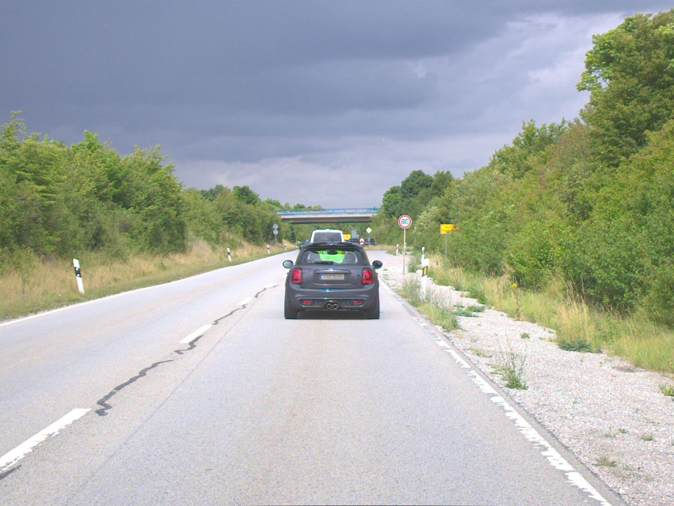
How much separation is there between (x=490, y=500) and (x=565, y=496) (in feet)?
1.47

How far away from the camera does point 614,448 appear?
10.9 m

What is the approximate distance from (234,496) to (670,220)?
2150 centimetres

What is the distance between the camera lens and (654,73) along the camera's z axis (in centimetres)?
4636

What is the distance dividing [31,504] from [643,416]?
275 inches

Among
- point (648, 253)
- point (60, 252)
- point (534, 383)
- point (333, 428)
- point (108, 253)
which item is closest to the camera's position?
point (333, 428)

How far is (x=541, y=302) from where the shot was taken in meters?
34.0

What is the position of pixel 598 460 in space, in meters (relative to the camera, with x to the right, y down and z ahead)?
(1.83, 1.44, 10.08)

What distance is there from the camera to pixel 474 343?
21.4 metres

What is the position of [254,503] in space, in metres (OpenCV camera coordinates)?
(-0.48, 1.43, 8.33)

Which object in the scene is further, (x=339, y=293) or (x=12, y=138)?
(x=12, y=138)

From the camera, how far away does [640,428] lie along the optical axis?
12.5 metres

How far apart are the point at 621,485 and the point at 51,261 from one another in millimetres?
40556

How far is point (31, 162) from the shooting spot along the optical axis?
52.1m

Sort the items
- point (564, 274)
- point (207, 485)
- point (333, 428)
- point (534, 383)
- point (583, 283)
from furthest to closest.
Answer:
point (564, 274) > point (583, 283) > point (534, 383) > point (333, 428) > point (207, 485)

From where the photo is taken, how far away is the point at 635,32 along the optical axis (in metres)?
51.5

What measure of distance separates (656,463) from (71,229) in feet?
158

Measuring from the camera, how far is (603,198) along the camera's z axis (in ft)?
118

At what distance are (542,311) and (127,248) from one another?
3703cm

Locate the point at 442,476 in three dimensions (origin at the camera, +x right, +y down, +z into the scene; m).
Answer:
(0.69, 1.44, 9.34)

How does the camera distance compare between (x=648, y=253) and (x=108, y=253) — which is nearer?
(x=648, y=253)

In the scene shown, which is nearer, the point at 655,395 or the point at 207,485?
the point at 207,485

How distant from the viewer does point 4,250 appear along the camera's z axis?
43.9 metres
